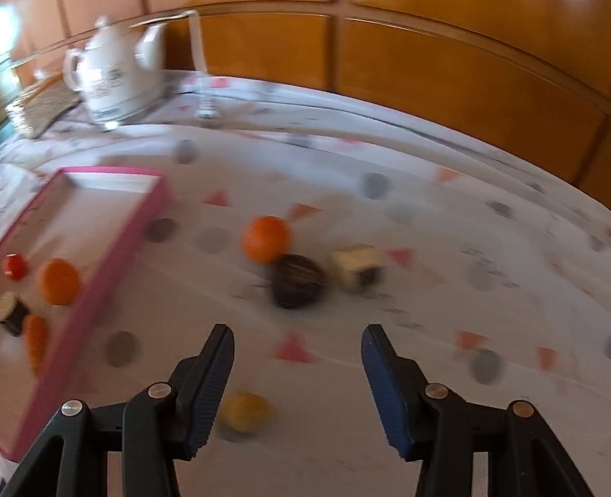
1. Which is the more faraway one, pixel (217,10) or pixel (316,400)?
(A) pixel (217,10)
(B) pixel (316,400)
A
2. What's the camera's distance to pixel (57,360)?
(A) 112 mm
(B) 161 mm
B
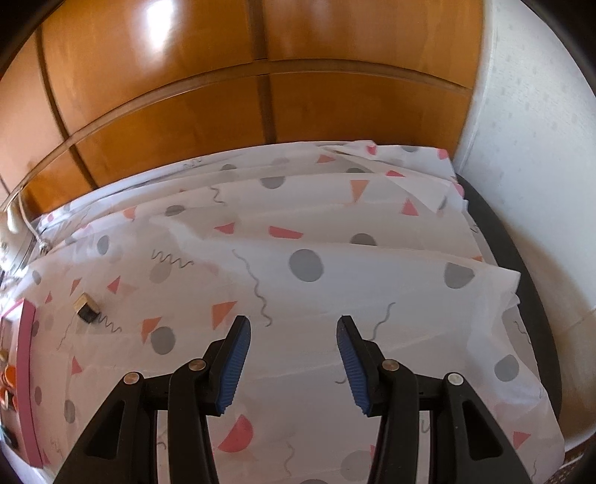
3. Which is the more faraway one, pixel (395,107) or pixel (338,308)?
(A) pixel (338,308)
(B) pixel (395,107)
B
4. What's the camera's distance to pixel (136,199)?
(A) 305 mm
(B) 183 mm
A
